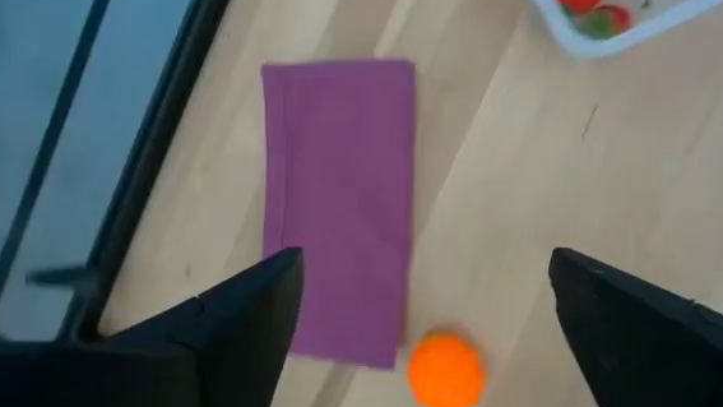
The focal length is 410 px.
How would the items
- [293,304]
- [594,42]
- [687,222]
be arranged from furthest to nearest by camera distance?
1. [687,222]
2. [594,42]
3. [293,304]

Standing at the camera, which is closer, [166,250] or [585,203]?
[585,203]

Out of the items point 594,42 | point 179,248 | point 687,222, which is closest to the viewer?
point 594,42

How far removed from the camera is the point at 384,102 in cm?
28.4

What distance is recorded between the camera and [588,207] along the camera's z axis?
0.262 meters

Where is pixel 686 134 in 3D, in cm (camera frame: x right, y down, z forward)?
(20.6, -4.4, 24.9)

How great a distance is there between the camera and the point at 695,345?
6.0 centimetres

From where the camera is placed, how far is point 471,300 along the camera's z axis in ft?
0.906

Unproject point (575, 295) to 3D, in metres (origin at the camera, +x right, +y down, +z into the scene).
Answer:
(0.048, 0.021, 0.091)

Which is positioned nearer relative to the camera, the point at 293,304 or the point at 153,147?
the point at 293,304

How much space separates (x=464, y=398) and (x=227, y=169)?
239 millimetres

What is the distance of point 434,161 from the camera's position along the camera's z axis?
0.288m

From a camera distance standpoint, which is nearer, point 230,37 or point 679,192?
point 679,192

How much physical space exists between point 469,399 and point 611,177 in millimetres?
172

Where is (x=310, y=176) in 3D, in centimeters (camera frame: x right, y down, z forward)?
(-3.5, -1.9, 28.8)

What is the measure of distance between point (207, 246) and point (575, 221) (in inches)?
10.58

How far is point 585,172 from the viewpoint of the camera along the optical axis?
26.4 cm

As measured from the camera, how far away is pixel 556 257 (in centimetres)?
10.1

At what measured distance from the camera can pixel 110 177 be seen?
1.132ft

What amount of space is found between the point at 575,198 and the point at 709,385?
0.226 m

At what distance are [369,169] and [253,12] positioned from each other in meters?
0.168

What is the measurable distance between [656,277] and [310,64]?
274 millimetres

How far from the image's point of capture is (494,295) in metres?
0.273
